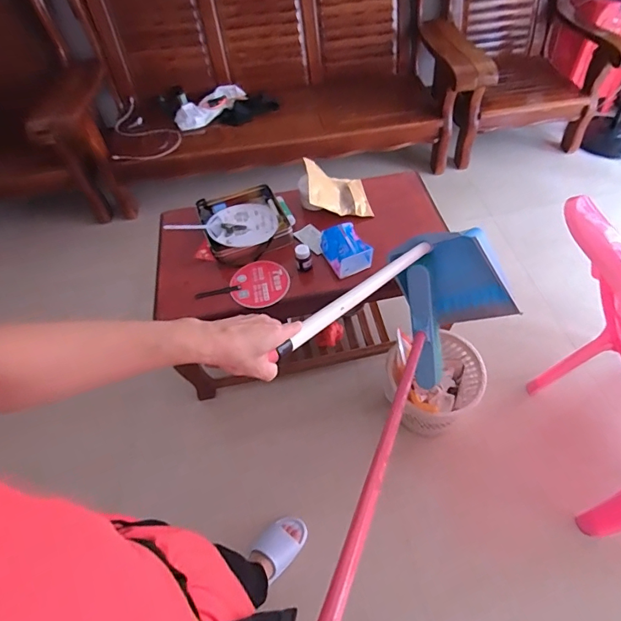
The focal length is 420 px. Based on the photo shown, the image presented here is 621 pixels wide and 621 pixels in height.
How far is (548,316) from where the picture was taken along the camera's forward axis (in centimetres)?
147.5

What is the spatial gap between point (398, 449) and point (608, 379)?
67.6cm

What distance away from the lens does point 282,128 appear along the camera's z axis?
1850mm

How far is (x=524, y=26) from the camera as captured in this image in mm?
1980

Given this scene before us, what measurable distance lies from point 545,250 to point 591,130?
0.99 metres

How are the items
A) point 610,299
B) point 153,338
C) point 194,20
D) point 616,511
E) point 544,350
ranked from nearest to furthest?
1. point 153,338
2. point 610,299
3. point 616,511
4. point 544,350
5. point 194,20

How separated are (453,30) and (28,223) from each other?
7.093ft

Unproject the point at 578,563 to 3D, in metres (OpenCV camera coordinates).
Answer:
(0.696, 0.656, 1.056)

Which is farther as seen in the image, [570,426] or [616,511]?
[570,426]

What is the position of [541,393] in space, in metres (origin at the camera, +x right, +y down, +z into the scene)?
(0.749, 0.269, 1.307)

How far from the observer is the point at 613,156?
6.453 feet

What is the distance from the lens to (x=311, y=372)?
1.46m

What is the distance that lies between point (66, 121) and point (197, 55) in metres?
0.66

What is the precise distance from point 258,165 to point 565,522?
1.69 metres

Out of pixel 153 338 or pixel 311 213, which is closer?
pixel 153 338

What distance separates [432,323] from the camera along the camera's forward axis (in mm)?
942

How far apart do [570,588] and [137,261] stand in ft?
6.81

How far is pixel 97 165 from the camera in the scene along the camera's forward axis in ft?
6.07

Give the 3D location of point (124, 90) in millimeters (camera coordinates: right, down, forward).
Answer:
(-850, -1016, 1968)

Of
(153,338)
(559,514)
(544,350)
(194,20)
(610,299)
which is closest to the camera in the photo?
(153,338)

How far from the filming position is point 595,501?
3.561ft

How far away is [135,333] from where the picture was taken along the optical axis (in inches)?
16.43
